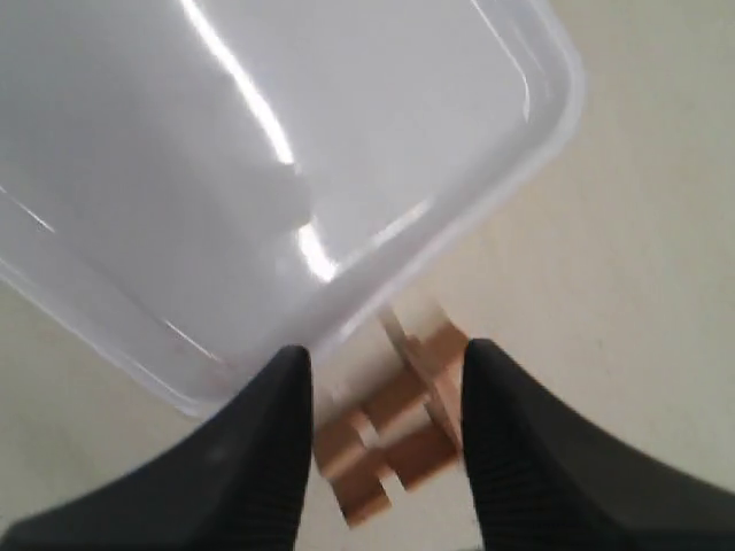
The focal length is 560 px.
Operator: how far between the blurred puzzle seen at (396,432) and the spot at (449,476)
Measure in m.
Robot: 0.037 metres
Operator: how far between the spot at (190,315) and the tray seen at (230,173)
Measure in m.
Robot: 0.053 metres
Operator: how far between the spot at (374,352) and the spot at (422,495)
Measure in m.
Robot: 0.075 metres
